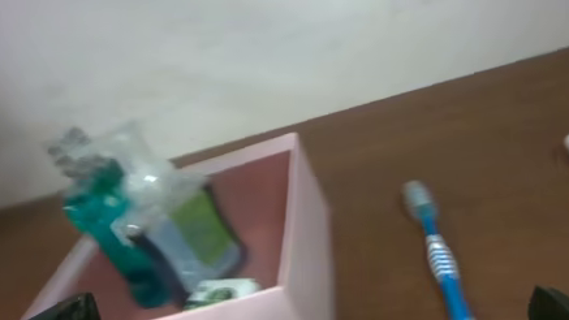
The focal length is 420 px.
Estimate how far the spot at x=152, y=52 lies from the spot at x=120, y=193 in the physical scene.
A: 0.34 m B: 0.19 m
A

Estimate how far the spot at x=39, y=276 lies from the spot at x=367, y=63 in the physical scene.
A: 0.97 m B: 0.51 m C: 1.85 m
B

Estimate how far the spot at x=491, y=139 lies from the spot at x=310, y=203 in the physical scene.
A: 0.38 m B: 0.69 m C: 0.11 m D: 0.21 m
D

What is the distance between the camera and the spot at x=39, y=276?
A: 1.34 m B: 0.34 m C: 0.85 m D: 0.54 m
D

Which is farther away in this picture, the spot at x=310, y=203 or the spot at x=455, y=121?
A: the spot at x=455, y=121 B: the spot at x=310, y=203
A

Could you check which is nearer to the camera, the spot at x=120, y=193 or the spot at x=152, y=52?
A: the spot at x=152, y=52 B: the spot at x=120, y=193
B

